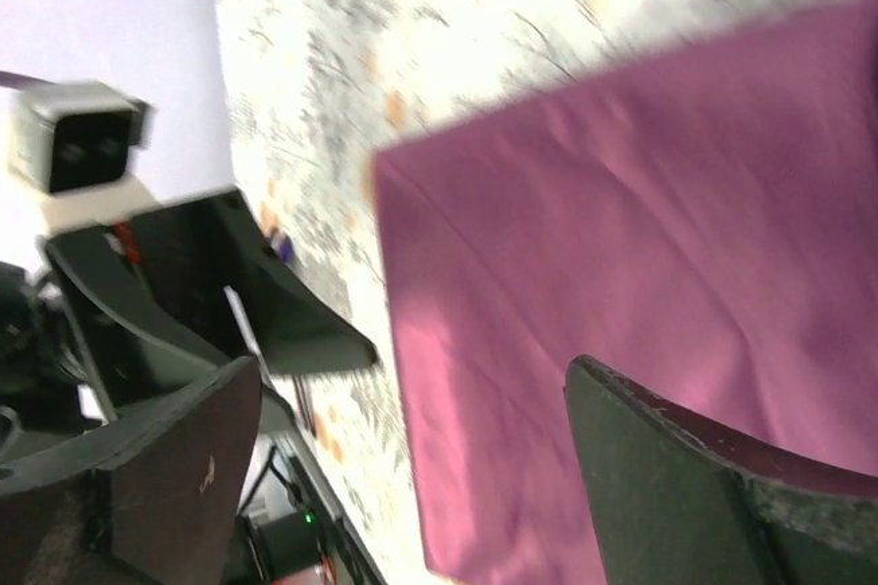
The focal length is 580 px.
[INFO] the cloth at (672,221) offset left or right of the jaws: Right 3.0 in
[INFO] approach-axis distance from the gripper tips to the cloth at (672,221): 1.7 in
